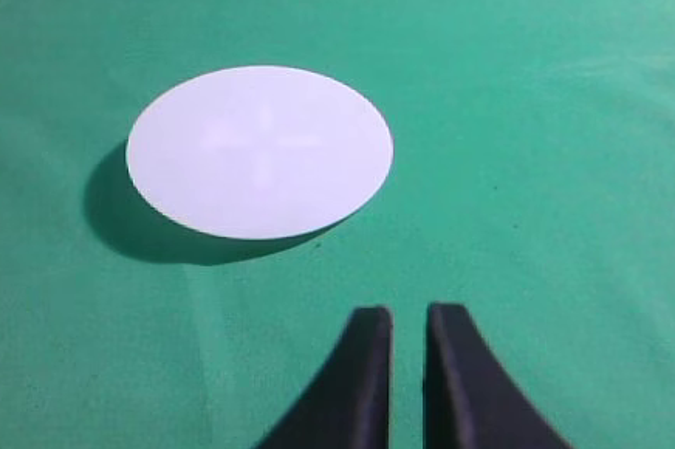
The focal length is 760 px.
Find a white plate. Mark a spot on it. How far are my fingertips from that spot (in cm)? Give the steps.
Where the fingertips would meet: pixel (412, 362), depth ≈ 12.0 cm
White plate: pixel (259, 152), depth ≈ 34.8 cm
Ahead = object depth - fingertip depth = 34.8 - 12.0 = 22.8 cm
Right of the fingertips ≈ -6.6 cm
Down from the fingertips ≈ -3.6 cm
Straight-line distance = √(ahead² + right² + down²) = √(22.8² + (-6.6)² + (-3.6)²) = 24.0 cm
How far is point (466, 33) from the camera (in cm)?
43.2
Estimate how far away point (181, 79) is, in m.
0.413
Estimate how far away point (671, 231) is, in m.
0.303
